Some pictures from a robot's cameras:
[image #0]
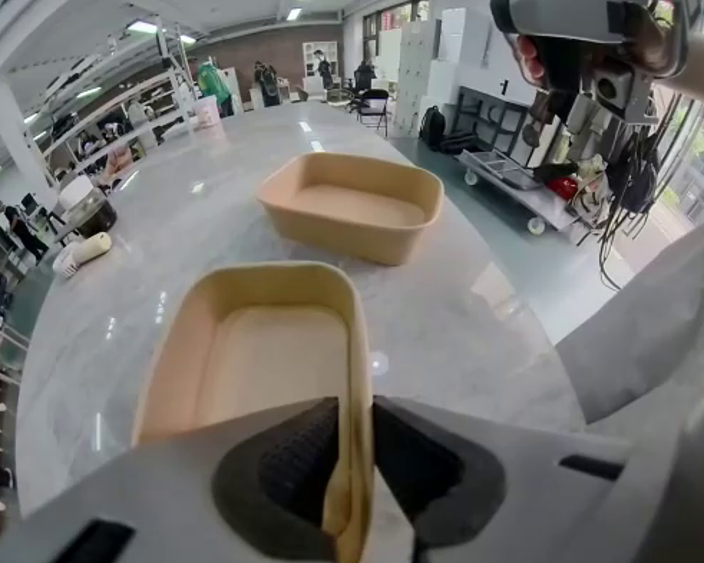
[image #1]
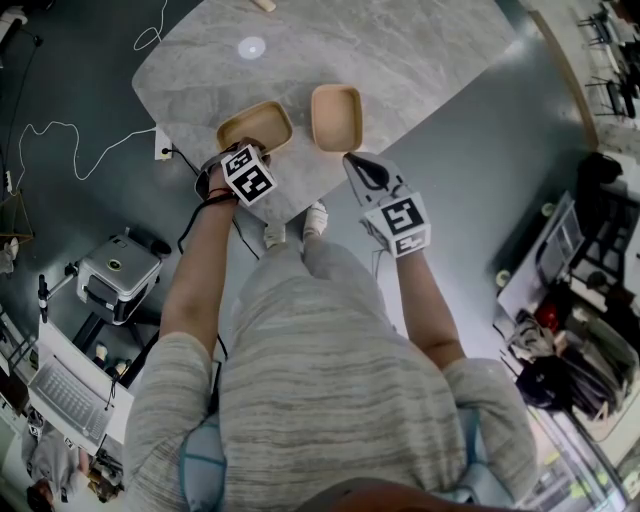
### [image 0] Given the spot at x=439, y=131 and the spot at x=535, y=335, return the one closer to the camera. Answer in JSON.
{"value": "spot at x=535, y=335"}

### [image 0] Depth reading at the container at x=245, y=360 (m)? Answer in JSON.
{"value_m": 0.132}

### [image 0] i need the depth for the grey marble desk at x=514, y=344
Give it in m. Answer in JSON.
{"value_m": 0.140}

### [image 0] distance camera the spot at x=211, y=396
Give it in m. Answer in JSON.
{"value_m": 0.123}

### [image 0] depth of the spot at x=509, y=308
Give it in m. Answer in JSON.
{"value_m": 0.159}

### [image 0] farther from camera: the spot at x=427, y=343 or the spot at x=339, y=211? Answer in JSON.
{"value": "spot at x=339, y=211"}

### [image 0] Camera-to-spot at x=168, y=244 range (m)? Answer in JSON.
{"value_m": 0.215}

